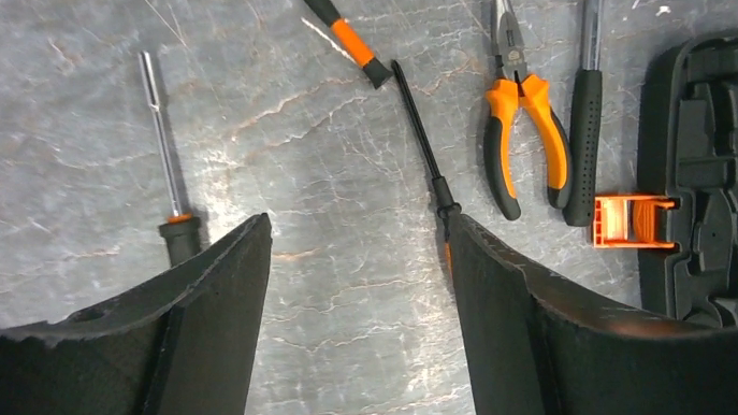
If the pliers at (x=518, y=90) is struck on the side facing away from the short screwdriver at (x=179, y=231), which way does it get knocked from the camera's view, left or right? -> Left.
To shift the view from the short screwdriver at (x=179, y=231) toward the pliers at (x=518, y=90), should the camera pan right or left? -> Right.
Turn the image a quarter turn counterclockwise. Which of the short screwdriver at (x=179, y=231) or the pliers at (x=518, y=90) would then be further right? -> The short screwdriver.
